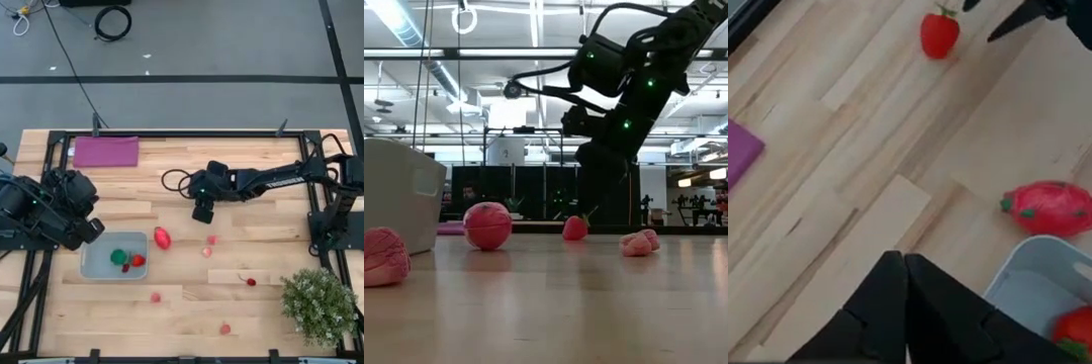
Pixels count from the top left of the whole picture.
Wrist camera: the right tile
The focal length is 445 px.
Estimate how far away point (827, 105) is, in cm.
47.1
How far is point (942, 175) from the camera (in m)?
0.43
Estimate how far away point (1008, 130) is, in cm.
43.1
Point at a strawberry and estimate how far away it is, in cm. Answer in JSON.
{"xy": [939, 31], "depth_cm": 44.4}
